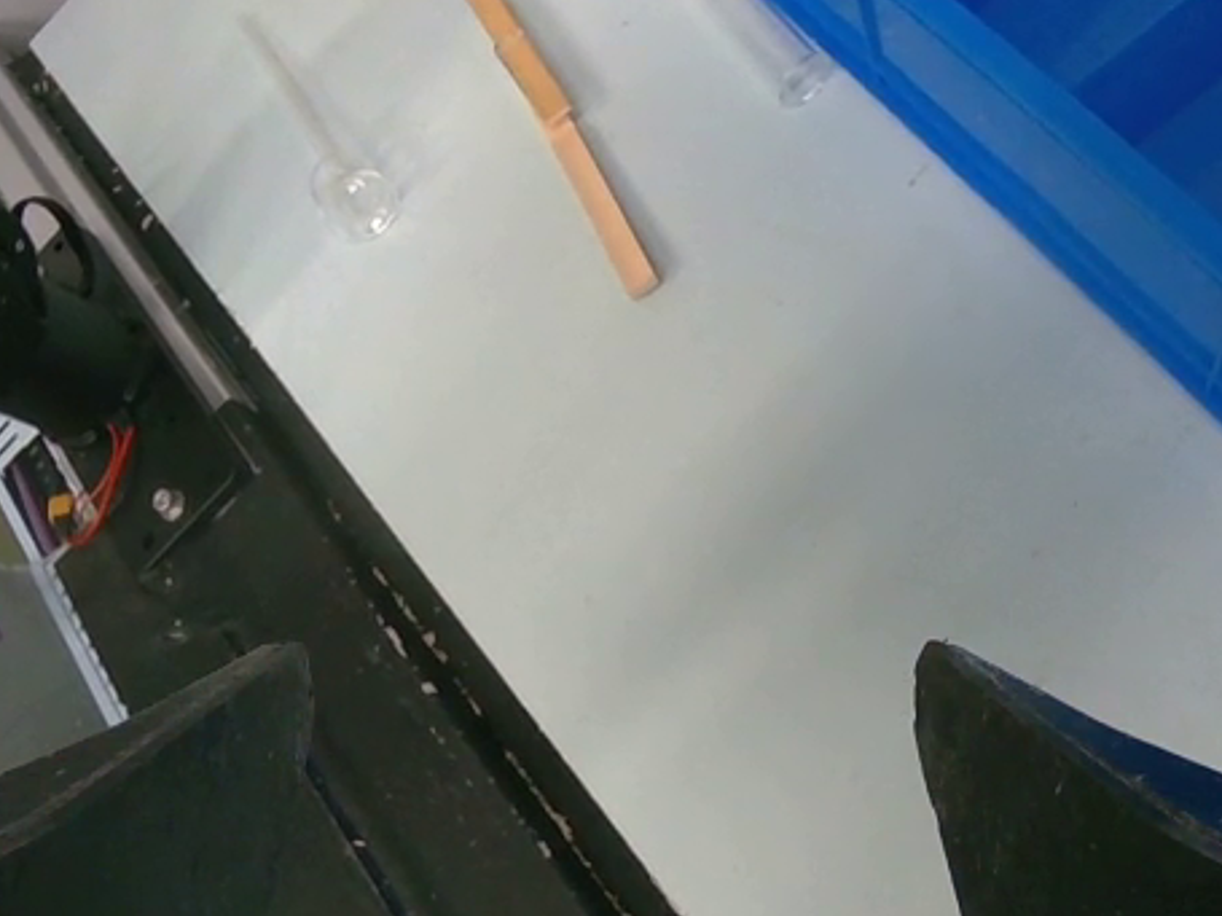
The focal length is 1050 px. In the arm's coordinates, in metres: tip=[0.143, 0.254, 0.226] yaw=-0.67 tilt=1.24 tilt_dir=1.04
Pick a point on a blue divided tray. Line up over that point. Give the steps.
Blue divided tray: pixel (1199, 89)
Where the gripper would land: (864, 795)
Gap right in the picture: about 0.129 m
Gap up in the picture: about 0.217 m
Picture right, in the arm's axes = (cos(yaw), sin(yaw)) = (cos(-0.67), sin(-0.67)) = (0.784, -0.621)
Picture up, in the arm's axes = (-sin(yaw), cos(yaw)) = (0.621, 0.784)
Move = gap right * picture right + gap up * picture up = 0.129 * (0.784, -0.621) + 0.217 * (0.621, 0.784) = (0.236, 0.090) m
Goal = tip + move = (0.143, 0.254) + (0.236, 0.090) = (0.379, 0.344) m
Distance to move = sqrt(0.236^2 + 0.090^2) = 0.253 m
Already lined up (within 0.02 m)? 0.253 >= 0.02, so no
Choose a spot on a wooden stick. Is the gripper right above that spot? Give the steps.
Wooden stick: pixel (517, 55)
Where the gripper would land: (864, 795)
Gap right in the picture: about -0.117 m
Gap up in the picture: about 0.309 m
Picture right, in the arm's axes = (cos(yaw), sin(yaw)) = (cos(-0.67), sin(-0.67)) = (0.784, -0.621)
Picture up, in the arm's axes = (-sin(yaw), cos(yaw)) = (0.621, 0.784)
Move = gap right * picture right + gap up * picture up = -0.117 * (0.784, -0.621) + 0.309 * (0.621, 0.784) = (0.100, 0.315) m
Goal = tip + move = (0.143, 0.254) + (0.100, 0.315) = (0.243, 0.569) m
Distance to move = sqrt(0.100^2 + 0.315^2) = 0.330 m
Lined up (within 0.02 m)? 0.330 >= 0.02, so no
